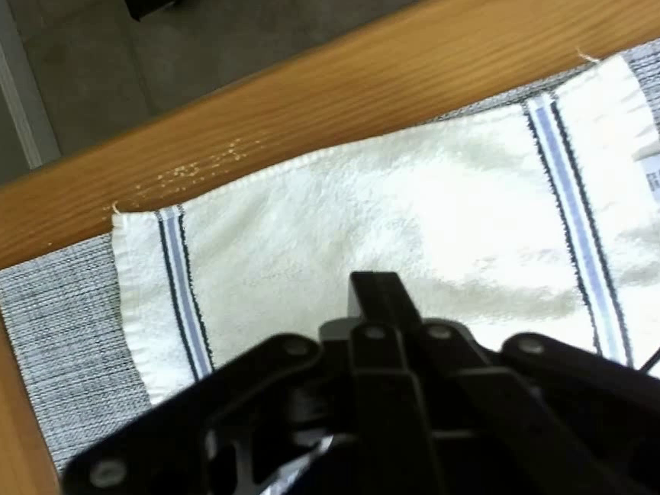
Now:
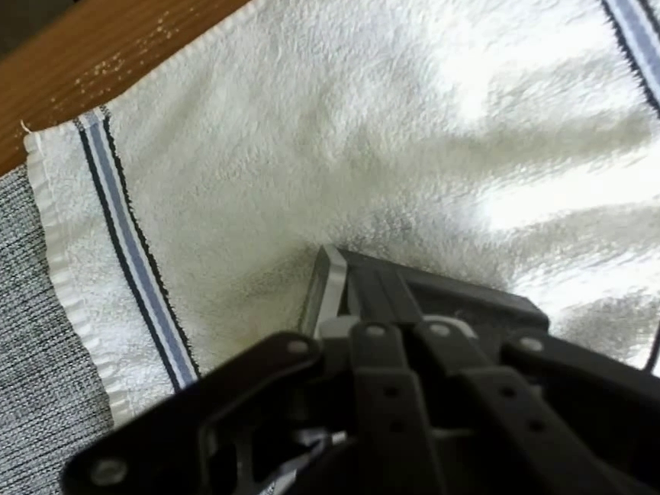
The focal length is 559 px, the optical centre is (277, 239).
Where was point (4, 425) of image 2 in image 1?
[70, 424]
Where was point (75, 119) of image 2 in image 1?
[156, 211]
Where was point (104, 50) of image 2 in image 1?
[184, 157]
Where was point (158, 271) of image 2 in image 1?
[206, 335]
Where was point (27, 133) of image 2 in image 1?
[116, 213]
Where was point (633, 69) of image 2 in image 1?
[572, 260]
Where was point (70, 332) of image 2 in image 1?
[130, 365]
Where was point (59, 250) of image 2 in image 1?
[131, 306]
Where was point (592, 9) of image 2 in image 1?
[552, 212]
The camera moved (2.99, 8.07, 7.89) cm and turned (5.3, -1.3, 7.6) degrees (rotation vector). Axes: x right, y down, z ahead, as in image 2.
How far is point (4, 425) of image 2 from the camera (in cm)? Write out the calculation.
Match in image 1: (70, 424)
Lens distortion: small
Without the rotation = (70, 424) rotated by (-5.3, 1.3, -7.6) degrees = (107, 508)
Parallax in x = 107 − 4 = 103 px
Pixels from centre = 107 − 277 = -170 px
Depth = (focal length × move right − pixels from centre × move ahead) / parallax = (559 × 2.99 − (-170) × 7.89) / 103 = (1671.41 − (-1341.3)) / 103 = 3012.71 / 103 = 29.2 cm
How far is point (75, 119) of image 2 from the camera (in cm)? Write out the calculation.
Match in image 1: (156, 211)
Lens distortion: small
Without the rotation = (156, 211) rotated by (-5.3, 1.3, -7.6) degrees = (170, 278)
Parallax in y = 278 − 119 = 159 px
Pixels from centre = 278 − 239 = 39 px
Depth = (focal length × move down − pixels from centre × move ahead) / parallax = (559 × 8.07 − 39 × 7.89) / 159 = (4511.13 − 307.71) / 159 = 4203.42 / 159 = 26.4 cm
